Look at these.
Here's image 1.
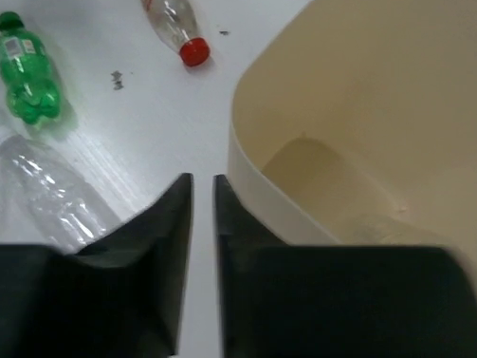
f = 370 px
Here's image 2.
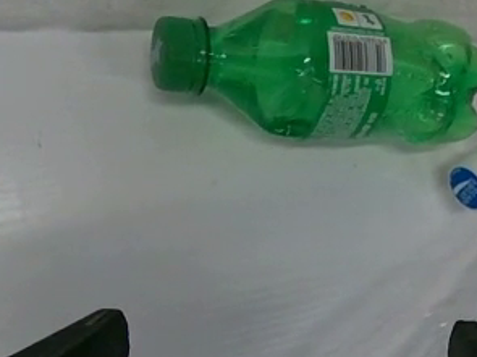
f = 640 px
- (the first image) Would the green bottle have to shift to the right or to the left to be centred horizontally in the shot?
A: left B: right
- B
